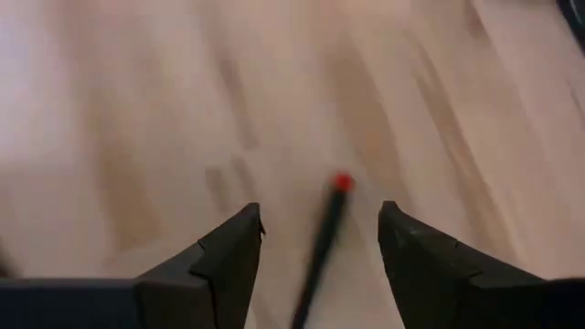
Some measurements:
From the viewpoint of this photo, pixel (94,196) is 0.21m away.
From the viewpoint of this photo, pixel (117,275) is 0.20m away.
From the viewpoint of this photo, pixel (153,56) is 0.22m away.
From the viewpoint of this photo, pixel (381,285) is 0.19m away.
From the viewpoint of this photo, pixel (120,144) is 0.21m away.
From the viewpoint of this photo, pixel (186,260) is 0.06m away.
